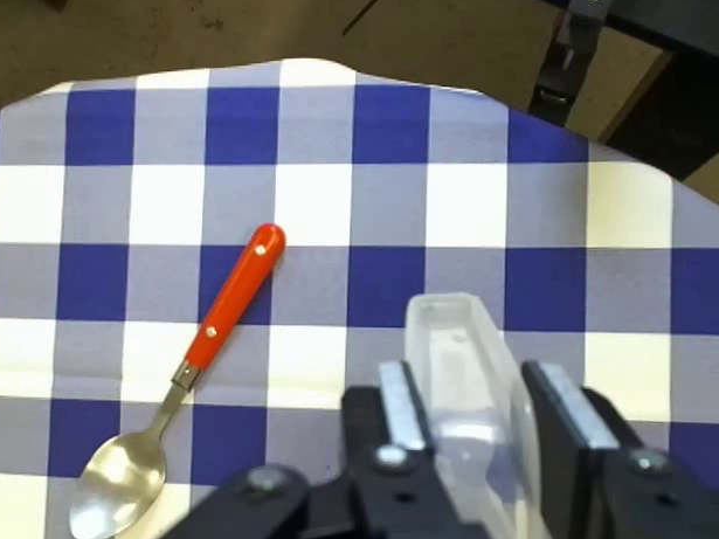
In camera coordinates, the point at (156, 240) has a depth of 49 centimetres.
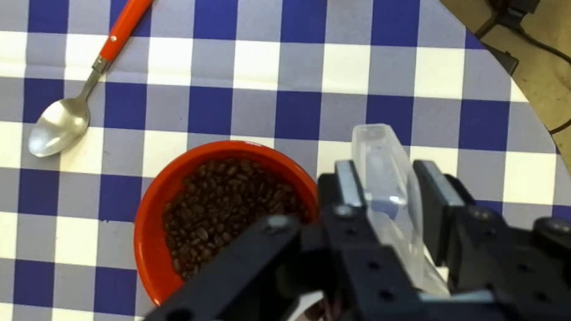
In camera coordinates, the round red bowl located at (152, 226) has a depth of 39 centimetres.
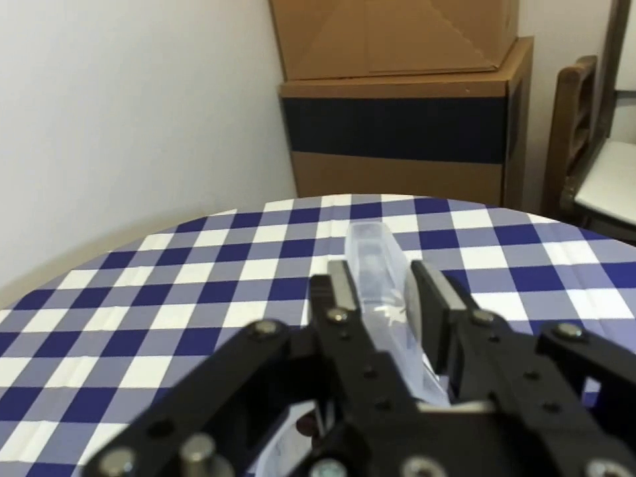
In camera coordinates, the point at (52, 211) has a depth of 74 centimetres.
